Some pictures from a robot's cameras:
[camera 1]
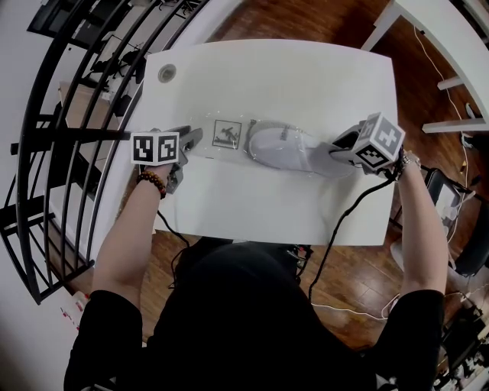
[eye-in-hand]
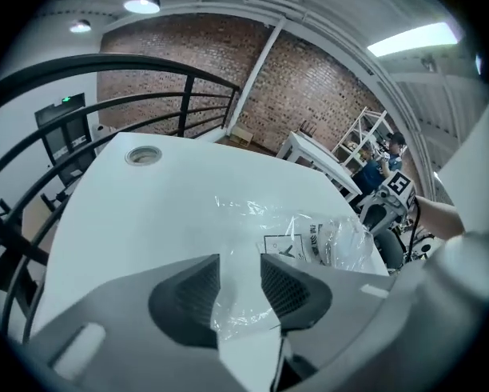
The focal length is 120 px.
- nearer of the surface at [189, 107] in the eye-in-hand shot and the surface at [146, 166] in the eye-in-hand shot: The surface at [146, 166] in the eye-in-hand shot
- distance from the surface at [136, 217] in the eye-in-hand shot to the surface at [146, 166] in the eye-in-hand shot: 9.8 cm
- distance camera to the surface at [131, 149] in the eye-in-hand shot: 17.0 cm
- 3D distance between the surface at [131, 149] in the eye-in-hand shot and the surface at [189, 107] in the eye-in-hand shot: 287.5 cm
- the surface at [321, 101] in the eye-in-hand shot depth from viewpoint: 171.0 cm
